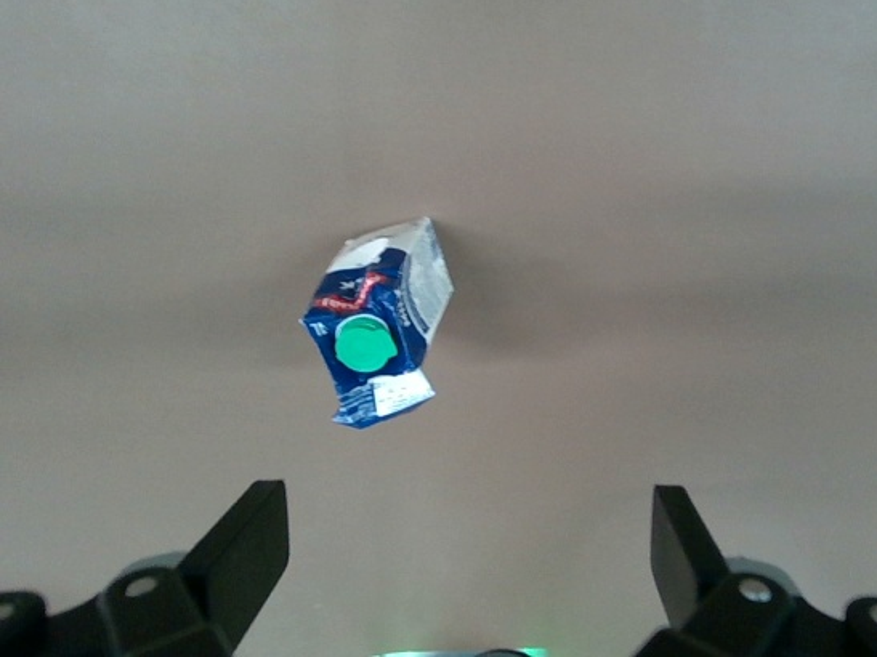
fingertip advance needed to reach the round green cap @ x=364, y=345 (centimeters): 19.5
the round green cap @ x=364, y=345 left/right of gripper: left
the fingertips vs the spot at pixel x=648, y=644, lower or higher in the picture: higher
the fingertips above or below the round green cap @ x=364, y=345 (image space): below
